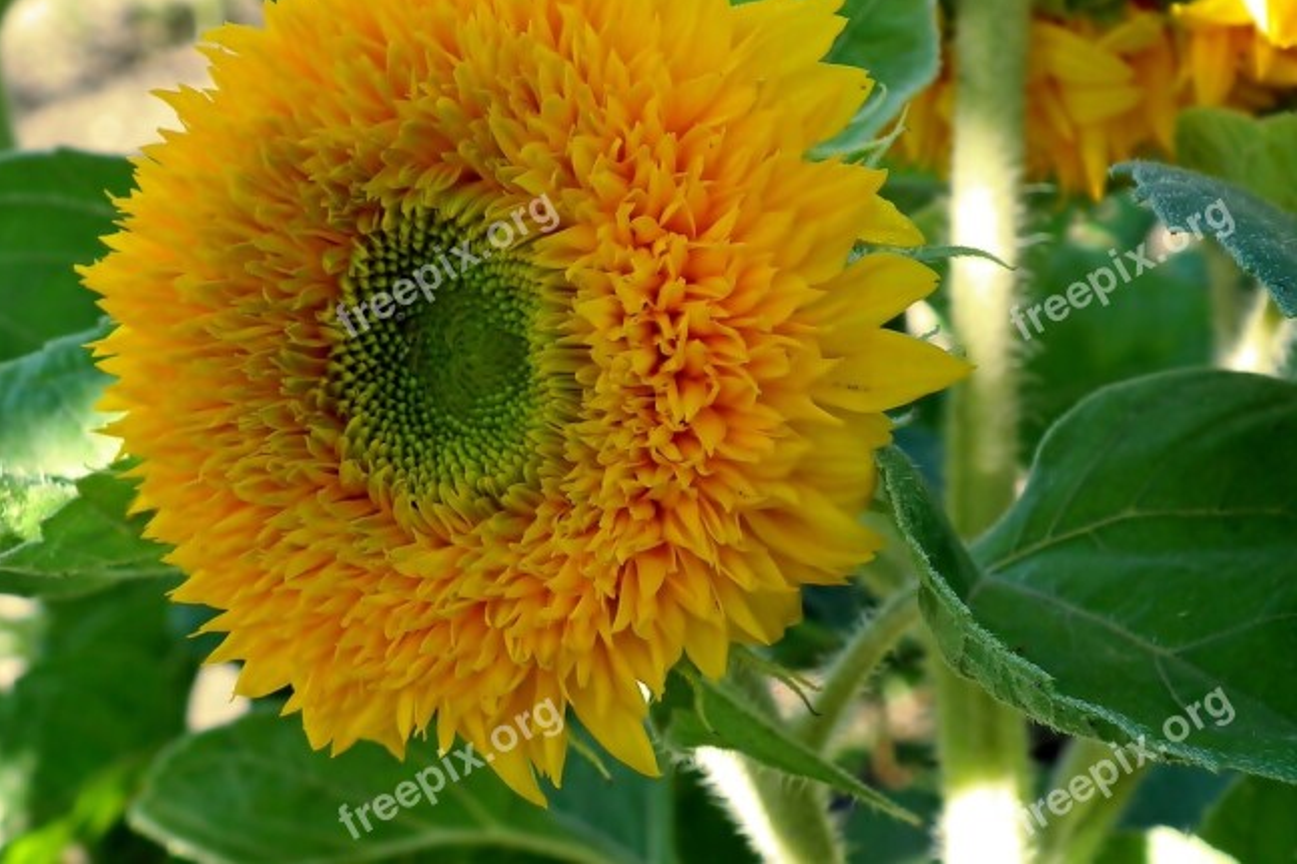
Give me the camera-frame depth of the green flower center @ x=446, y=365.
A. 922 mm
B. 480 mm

B.

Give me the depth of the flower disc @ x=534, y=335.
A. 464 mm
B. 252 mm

A.

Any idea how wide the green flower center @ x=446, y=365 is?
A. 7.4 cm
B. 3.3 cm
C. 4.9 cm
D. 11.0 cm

C.

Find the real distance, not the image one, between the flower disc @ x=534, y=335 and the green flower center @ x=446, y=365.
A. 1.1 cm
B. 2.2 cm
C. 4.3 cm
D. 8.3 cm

B.

